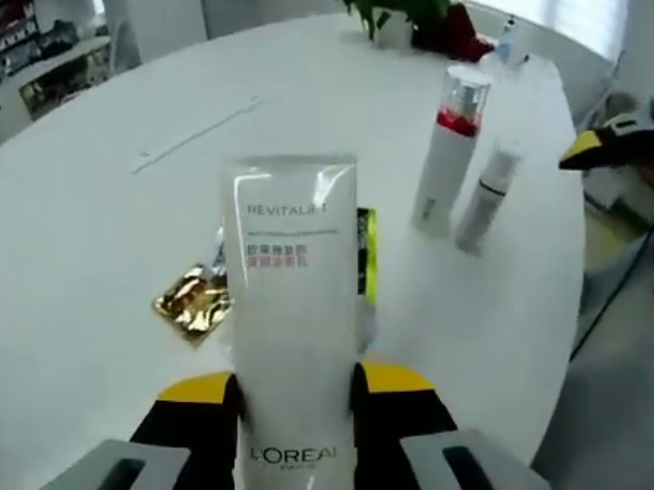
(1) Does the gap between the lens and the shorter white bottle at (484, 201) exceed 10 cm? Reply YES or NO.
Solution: YES
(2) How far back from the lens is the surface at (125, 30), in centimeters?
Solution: 112.2 cm
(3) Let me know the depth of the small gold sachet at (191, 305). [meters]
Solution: 0.253 m
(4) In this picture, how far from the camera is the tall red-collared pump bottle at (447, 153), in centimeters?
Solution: 24.8 cm
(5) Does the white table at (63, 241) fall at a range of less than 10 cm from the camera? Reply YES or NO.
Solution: NO
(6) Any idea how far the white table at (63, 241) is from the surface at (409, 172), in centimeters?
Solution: 45.7 cm
